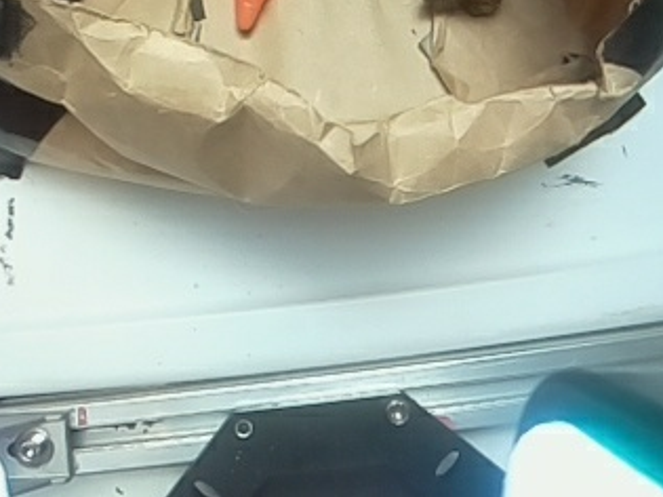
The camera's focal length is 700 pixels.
Prompt: Is the surface at x=43, y=316 further back in the scene than the surface at x=588, y=100? Reply YES or NO.
Response: YES

Prompt: Is the white lid @ x=289, y=266 further back in the scene than the surface at x=161, y=55? Reply YES or NO.
Response: YES

Prompt: Is the surface at x=123, y=127 further back in the scene than the surface at x=546, y=211? Reply YES or NO.
Response: NO

Prompt: Is the surface at x=413, y=146 further back in the scene than the surface at x=177, y=449? Reply YES or NO.
Response: NO

Prompt: So how far is the white lid @ x=289, y=266 from the surface at x=43, y=316?
Response: Close to 10.7 cm.

